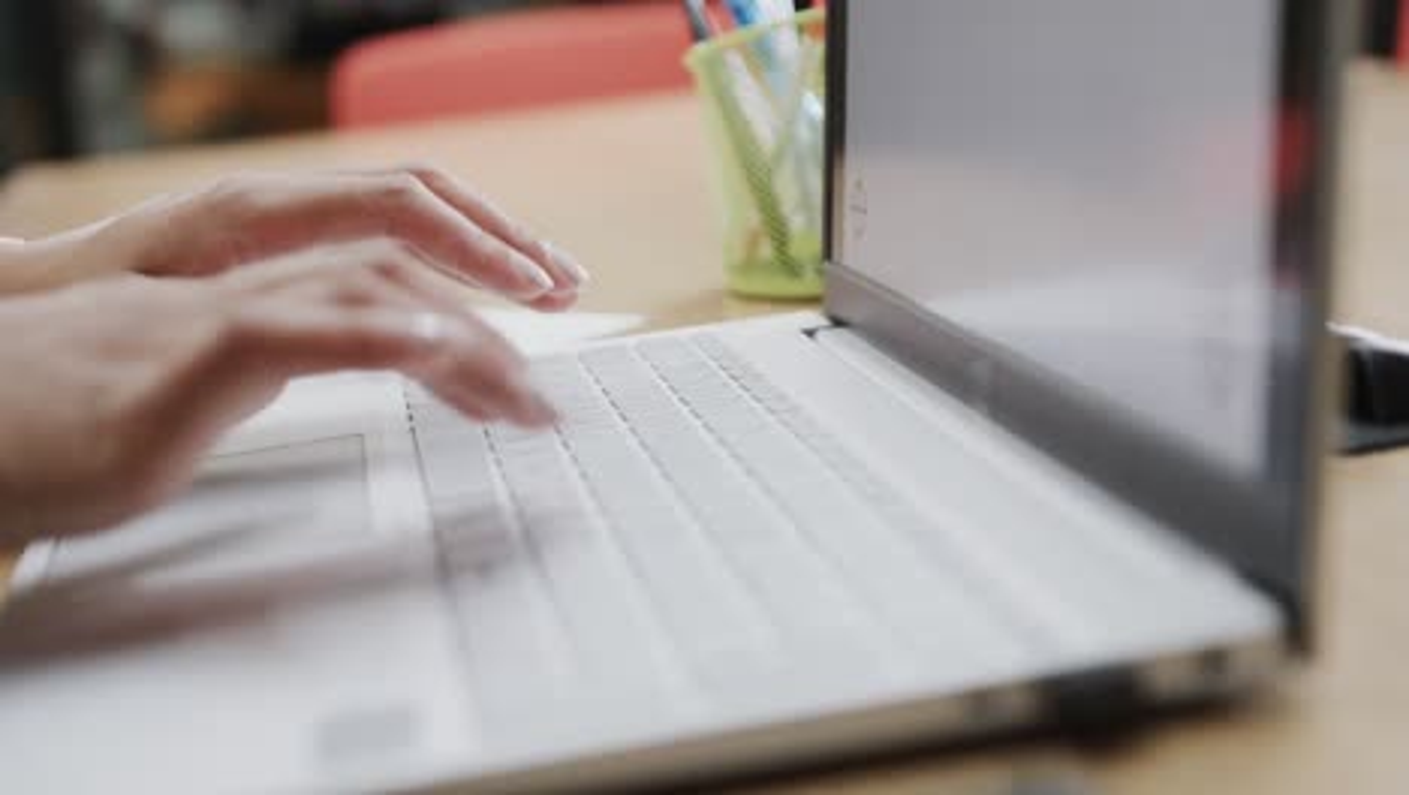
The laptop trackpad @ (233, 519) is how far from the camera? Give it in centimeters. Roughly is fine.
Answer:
Its depth is about 51 centimeters.
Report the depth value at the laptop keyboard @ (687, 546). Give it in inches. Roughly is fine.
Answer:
Estimated at 18 inches.
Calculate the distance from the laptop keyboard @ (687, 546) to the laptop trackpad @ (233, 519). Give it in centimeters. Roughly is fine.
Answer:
Straight line: 11 centimeters.
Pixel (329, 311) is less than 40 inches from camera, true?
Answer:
yes
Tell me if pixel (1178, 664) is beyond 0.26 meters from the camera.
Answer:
yes
